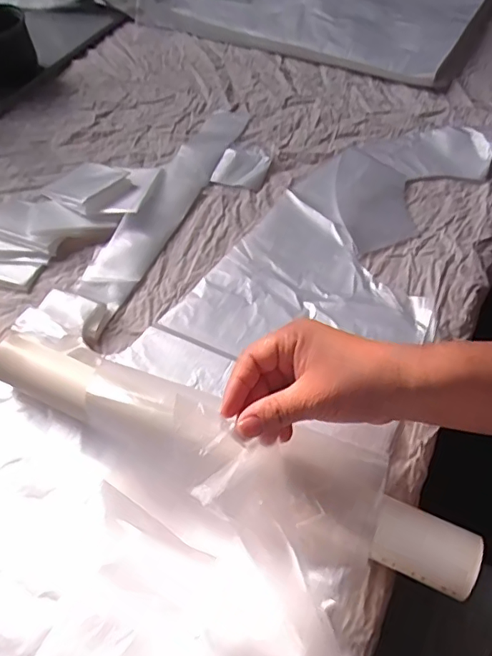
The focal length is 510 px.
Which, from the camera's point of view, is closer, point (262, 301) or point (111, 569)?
point (111, 569)

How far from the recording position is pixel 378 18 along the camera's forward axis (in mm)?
708

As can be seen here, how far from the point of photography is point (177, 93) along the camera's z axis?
66.3cm

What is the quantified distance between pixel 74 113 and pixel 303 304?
40.9 cm

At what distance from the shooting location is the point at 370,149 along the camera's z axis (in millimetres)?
565

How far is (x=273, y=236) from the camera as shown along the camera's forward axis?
500 millimetres

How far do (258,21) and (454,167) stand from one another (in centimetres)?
37.1

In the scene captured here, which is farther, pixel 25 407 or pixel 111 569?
pixel 25 407

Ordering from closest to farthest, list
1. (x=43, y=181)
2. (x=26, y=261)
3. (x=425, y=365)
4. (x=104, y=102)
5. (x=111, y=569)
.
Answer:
1. (x=425, y=365)
2. (x=111, y=569)
3. (x=26, y=261)
4. (x=43, y=181)
5. (x=104, y=102)

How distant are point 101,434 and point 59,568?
0.293 feet

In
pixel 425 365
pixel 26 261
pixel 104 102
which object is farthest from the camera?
pixel 104 102

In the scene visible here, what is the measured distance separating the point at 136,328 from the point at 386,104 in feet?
1.37

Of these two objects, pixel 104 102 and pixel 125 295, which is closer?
pixel 125 295

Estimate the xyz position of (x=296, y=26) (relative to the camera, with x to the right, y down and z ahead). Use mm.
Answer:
(68, -409, 697)

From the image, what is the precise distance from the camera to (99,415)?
14.39 inches

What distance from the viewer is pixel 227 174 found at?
1.833 ft

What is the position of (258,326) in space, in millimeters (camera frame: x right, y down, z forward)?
(11, -2, 444)

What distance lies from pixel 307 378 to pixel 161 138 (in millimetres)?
417

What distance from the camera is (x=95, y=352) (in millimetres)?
425

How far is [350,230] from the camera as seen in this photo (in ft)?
1.64

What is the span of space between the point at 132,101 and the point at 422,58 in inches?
14.56

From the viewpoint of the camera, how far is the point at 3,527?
1.169 ft

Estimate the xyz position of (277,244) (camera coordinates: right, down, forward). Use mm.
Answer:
(31, -80, 494)
